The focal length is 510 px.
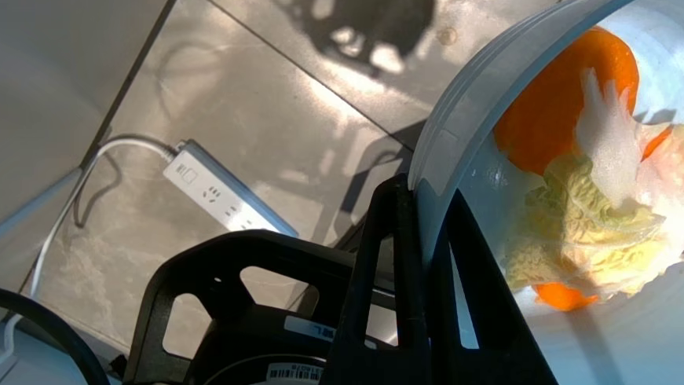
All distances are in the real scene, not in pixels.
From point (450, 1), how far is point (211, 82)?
12.61 inches

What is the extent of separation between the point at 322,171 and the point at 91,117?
0.962 ft

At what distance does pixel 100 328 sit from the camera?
889 mm

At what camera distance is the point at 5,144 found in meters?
0.43

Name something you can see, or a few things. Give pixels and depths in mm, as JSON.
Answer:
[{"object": "white power strip", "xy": [226, 192], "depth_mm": 720}]

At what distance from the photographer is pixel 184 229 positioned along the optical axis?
788mm

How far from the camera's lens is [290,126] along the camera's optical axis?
0.70 metres

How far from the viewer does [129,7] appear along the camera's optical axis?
479 mm

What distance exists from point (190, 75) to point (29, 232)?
0.27 m

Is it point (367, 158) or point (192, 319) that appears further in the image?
point (192, 319)

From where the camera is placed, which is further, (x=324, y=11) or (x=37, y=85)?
(x=324, y=11)

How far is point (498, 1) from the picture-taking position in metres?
0.62

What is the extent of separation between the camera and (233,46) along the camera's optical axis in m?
0.67

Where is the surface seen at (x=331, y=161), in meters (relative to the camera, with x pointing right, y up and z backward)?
(-0.014, 0.043, -0.720)

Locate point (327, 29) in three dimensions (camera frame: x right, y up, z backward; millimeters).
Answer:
(-18, 202, -647)

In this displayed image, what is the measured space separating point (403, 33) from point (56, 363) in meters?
0.77

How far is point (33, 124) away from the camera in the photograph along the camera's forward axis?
0.45 metres
